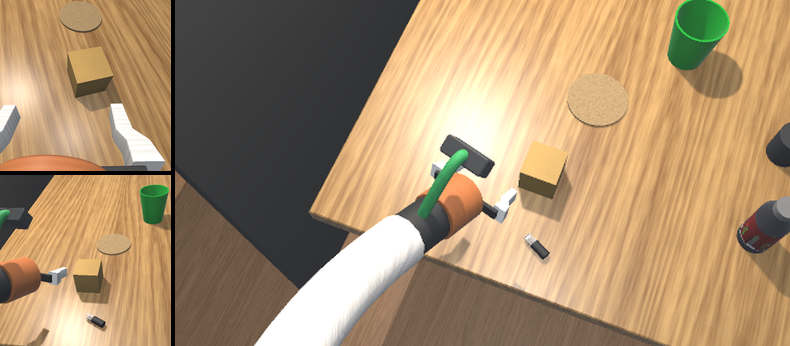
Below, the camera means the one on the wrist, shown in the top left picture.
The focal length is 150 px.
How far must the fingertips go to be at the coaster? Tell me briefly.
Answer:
It's 27.1cm.
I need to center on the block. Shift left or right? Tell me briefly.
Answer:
My answer: right.
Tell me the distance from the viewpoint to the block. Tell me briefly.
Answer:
Roughly 20.9cm.
